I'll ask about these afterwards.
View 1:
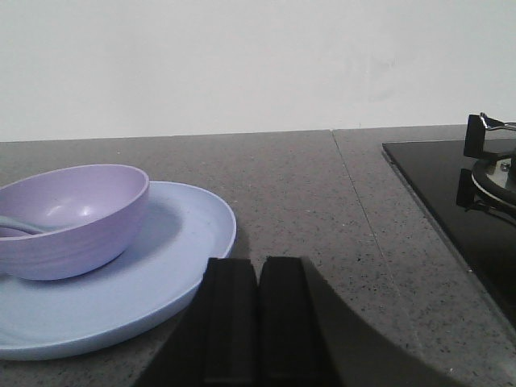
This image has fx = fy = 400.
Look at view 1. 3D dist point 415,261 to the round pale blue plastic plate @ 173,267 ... 19 cm
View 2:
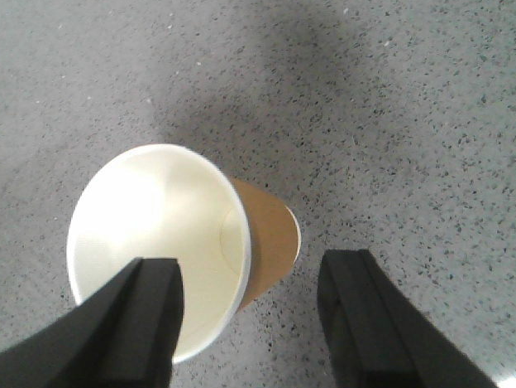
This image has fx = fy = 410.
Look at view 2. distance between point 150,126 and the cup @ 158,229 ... 14 cm
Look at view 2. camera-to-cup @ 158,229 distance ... 23 cm
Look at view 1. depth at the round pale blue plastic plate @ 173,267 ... 31 cm
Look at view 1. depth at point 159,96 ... 66 cm
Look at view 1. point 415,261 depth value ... 31 cm
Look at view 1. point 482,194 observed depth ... 40 cm
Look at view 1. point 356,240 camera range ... 34 cm
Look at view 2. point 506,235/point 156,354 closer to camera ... point 156,354
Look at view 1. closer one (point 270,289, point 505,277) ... point 270,289
